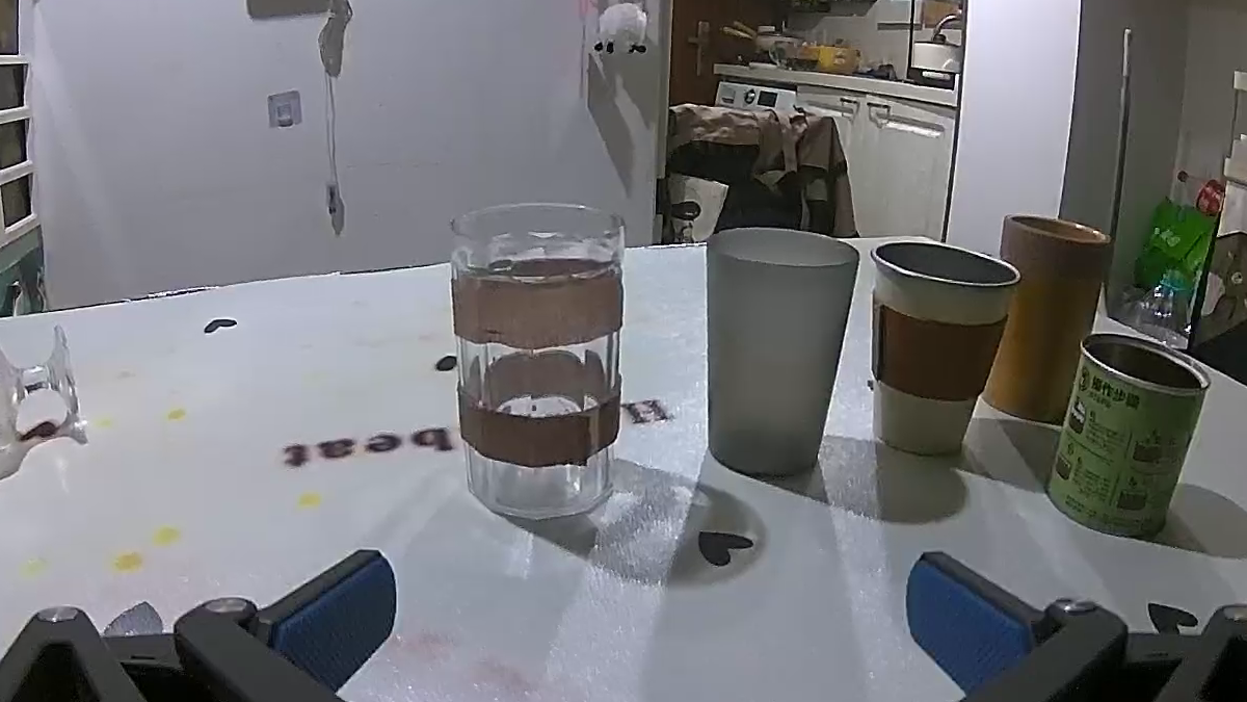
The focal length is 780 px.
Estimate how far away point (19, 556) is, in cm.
27.0
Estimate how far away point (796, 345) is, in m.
0.359
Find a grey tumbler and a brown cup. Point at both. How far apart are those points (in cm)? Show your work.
Grey tumbler: pixel (776, 287), depth ≈ 34.5 cm
Brown cup: pixel (1059, 259), depth ≈ 41.5 cm
Difference across the image ≈ 19.0 cm
Depth difference = 41.5 - 34.5 = 7.0 cm
Total distance = √(difference across the image² + depth difference²) = √(19.0² + 7.0²) = 20.2 cm
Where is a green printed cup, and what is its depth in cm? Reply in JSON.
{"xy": [1134, 409], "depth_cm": 31.3}
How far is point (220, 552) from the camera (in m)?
0.299
